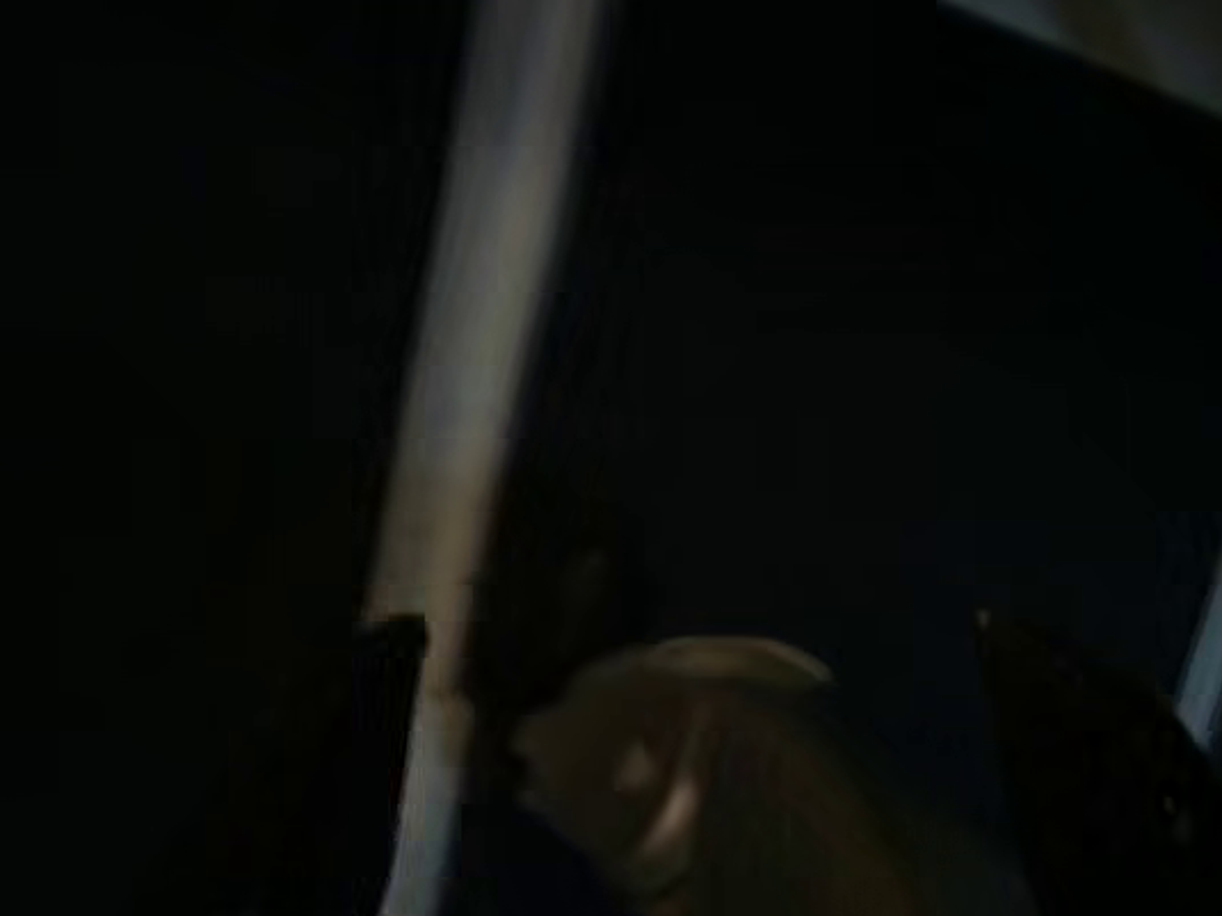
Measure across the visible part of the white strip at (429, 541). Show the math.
Actual size ≈ 6.7 cm
Edge pixels: (381, 532), (482, 551)
Size in the image = √((482 - 381)² + (551 - 532)²) = 103 px
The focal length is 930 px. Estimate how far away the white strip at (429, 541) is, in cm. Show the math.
Depth = focal length × actual size / size in the image = 930 × 6.7 / 103 = 60.5 cm
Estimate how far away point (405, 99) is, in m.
0.584
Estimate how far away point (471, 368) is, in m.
0.604
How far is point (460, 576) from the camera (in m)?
0.616
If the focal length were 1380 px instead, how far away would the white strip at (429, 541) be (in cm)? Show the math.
Depth = focal length × actual size / size in the image = 1380 × 6.7 / 103 = 89.8 cm
